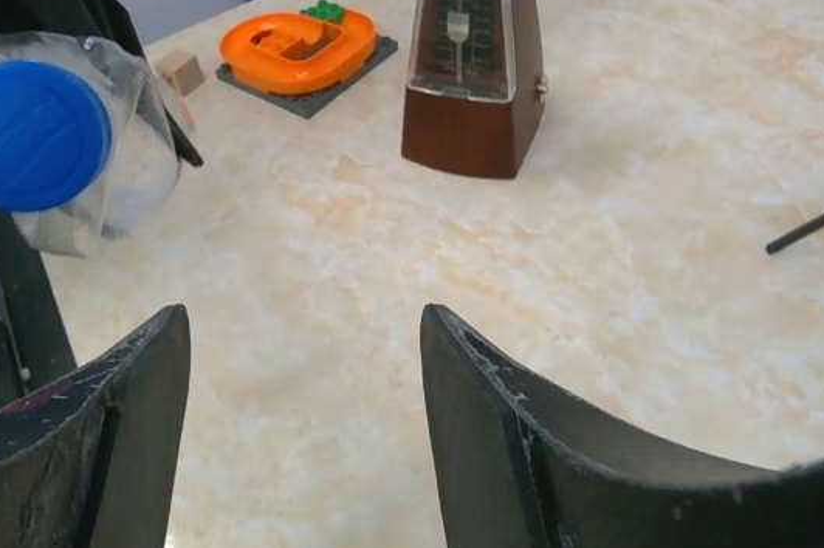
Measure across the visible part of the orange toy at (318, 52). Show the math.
Actual span ≈ 14.2 cm
Endpoints: (224, 57), (374, 50)
Apparent span = sqrt((374 - 224)^2 + (57 - 50)^2) = 150 px
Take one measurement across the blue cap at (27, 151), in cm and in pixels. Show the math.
Actual span ≈ 2.8 cm
Endpoints: (27, 62), (27, 211)
Apparent span = 211 - 62 = 149 px
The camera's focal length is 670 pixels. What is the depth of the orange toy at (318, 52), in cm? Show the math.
Distance = focal length * actual span / apparent span = 670 * 14.2 / 150 = 63.4 cm
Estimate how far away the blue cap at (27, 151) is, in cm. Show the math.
Distance = focal length * actual span / apparent span = 670 * 2.8 / 149 = 12.6 cm
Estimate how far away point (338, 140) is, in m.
0.565
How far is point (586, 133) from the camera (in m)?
0.521
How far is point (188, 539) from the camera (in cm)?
35.5
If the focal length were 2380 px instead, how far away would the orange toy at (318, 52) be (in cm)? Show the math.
Distance = focal length * actual span / apparent span = 2380 * 14.2 / 150 = 225.3 cm
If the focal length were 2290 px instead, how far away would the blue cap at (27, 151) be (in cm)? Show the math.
Distance = focal length * actual span / apparent span = 2290 * 2.8 / 149 = 43.0 cm
